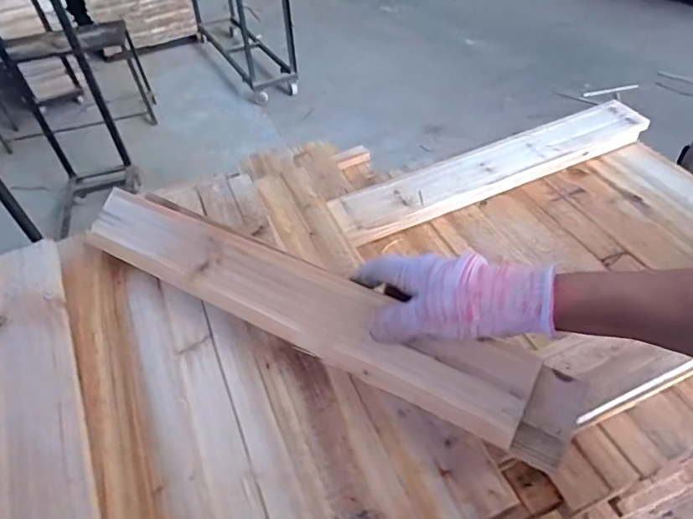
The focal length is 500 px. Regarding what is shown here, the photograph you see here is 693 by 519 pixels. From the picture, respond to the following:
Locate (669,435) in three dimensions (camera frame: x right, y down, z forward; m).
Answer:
(0.291, 0.159, 0.452)

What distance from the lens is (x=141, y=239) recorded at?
1.819 feet

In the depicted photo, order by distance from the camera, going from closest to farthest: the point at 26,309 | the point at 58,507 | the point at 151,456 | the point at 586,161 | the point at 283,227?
the point at 58,507 < the point at 151,456 < the point at 26,309 < the point at 283,227 < the point at 586,161

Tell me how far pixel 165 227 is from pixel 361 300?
247 mm

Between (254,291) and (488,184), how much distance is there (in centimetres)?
36.7

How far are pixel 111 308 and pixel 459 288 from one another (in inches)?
14.47

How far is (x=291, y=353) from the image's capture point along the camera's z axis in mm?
472

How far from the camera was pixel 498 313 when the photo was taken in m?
0.363

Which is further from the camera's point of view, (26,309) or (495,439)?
(26,309)

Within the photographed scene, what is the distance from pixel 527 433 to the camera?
1.237ft

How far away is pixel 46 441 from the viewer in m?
0.395

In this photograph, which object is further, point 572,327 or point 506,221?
point 506,221

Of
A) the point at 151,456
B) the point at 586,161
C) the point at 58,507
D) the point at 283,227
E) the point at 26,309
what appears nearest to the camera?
the point at 58,507

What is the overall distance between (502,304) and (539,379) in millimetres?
70

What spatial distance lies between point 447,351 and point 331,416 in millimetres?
115

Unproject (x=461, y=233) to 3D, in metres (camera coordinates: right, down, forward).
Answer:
(0.150, -0.033, 0.655)

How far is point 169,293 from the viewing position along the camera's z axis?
533mm

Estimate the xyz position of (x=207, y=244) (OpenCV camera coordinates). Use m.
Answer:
(-0.144, -0.015, 0.519)

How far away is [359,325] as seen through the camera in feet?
1.423

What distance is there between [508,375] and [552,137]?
1.501 feet

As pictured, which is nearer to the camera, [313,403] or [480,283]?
[480,283]

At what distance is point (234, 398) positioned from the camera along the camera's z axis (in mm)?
449

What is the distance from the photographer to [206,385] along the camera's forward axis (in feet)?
1.508
